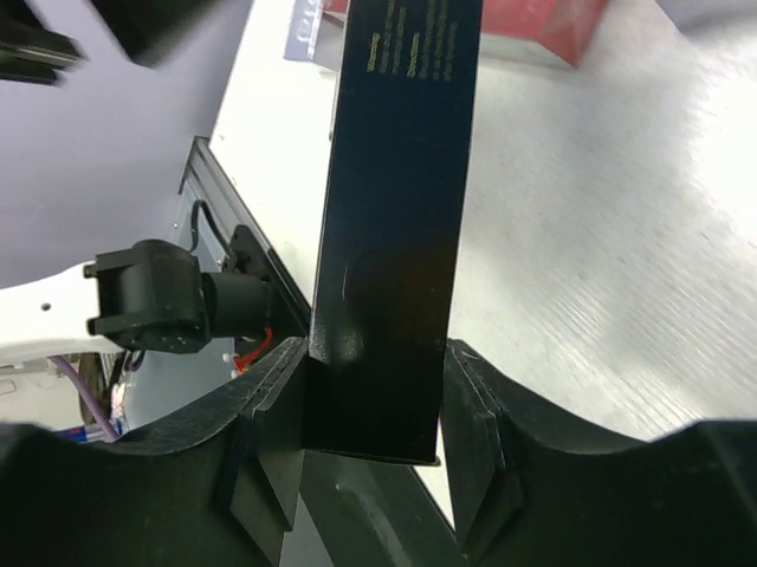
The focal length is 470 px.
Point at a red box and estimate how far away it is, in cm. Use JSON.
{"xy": [545, 32], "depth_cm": 21.3}
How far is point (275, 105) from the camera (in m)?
0.474
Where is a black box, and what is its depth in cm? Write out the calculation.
Position in the image: (395, 195)
Edges: (324, 218), (458, 233)
Apparent size = √((458 - 324)² + (233 - 218)²) = 135 px
Physical size ≈ 3.8 cm
Depth = focal length × physical size / apparent size = 470 × 3.8 / 135 = 13.2 cm
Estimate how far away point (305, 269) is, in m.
0.421
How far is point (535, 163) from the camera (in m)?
0.255
